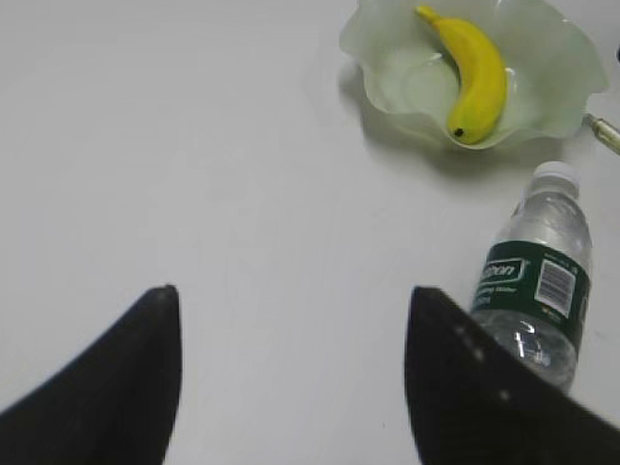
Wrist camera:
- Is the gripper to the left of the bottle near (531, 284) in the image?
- Yep
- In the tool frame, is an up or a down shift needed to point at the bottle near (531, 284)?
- Down
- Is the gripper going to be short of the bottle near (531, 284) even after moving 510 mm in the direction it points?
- Nope
